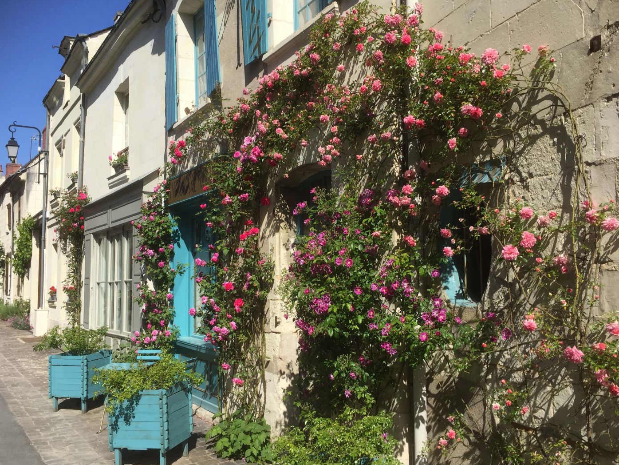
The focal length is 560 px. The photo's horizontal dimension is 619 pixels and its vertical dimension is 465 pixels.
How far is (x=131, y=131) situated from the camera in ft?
30.7

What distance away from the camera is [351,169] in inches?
174

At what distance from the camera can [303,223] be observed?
18.3 ft

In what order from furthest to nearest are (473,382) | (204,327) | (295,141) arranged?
1. (204,327)
2. (295,141)
3. (473,382)

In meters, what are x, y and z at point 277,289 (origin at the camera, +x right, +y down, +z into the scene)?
(-0.30, 0.54, 5.26)

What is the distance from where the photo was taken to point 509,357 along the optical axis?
319cm

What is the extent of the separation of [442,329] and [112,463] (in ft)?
11.4

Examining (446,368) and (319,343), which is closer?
(446,368)

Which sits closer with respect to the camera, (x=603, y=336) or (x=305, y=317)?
(x=603, y=336)

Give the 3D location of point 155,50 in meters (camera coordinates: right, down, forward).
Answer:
(-2.36, -2.80, 8.52)

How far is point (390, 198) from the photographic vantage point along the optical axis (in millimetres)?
3839

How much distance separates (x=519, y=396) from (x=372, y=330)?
104cm

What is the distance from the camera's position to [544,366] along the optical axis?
298 cm

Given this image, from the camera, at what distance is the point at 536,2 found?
10.3 ft

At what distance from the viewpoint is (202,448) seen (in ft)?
18.2

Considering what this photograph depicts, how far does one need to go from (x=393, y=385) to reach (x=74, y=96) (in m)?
12.2

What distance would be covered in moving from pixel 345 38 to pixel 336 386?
276 cm

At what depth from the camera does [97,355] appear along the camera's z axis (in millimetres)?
7196

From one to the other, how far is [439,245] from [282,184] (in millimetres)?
2130

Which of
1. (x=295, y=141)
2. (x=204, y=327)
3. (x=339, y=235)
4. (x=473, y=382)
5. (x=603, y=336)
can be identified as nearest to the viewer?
(x=603, y=336)

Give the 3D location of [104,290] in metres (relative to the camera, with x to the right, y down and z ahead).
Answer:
(-3.75, 1.06, 10.11)

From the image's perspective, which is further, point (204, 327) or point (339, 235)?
point (204, 327)

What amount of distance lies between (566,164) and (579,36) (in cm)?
66
